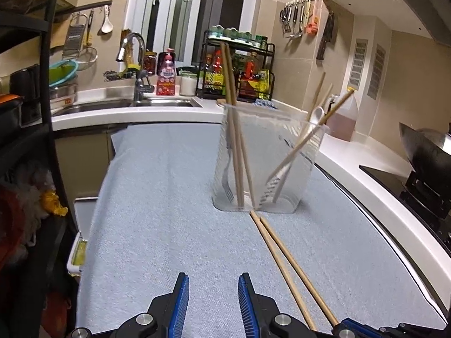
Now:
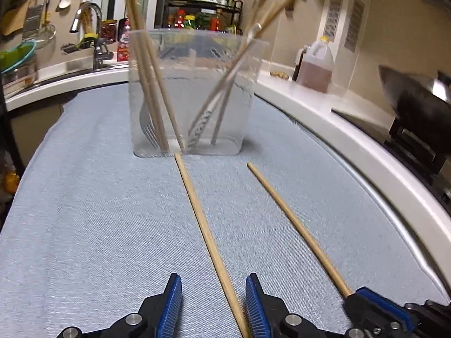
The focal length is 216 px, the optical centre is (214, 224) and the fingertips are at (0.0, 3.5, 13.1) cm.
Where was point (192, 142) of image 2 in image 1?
[262, 201]
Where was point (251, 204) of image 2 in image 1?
[311, 256]
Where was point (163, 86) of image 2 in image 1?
[245, 154]
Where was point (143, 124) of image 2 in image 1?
[223, 182]
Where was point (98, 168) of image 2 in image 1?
[186, 216]
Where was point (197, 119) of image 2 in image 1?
[267, 182]
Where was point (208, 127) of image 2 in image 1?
[274, 190]
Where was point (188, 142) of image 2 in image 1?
[259, 201]
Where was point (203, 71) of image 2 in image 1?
[274, 142]
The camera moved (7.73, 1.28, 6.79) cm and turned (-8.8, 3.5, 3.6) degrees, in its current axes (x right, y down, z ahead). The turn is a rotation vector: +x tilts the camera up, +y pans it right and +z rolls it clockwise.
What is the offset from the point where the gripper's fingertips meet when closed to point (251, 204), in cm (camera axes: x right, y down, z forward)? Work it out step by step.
In image 1: (311, 256)
Lens distortion: too large to triangulate
Estimated depth ≈ 20.6 cm
Right of the camera = (x − centre x) × depth ÷ focal length = (251 − 214) × 20.6 ÷ 216 = 3.5 cm
Down from the camera = (y − centre y) × depth ÷ focal length = (204 − 224) × 20.6 ÷ 216 = -1.9 cm
From the fingertips = (right, down, depth) − fingertips = (3.5, -1.9, 20.6) − (0.0, 3.5, 13.1) = (3.5, -5.4, 7.5) cm
Between the fingers? no
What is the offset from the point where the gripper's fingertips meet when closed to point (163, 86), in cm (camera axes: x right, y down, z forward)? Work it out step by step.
In image 1: (245, 154)
Lens distortion: too large to triangulate
Estimated depth ≈ 19.0 cm
Right of the camera ≈ -5.3 cm
Down from the camera ≈ -14.6 cm
From the fingertips = (right, down, depth) − fingertips = (-5.3, -14.6, 19.0) − (0.0, 3.5, 13.1) = (-5.3, -18.1, 5.9) cm
Between the fingers? no
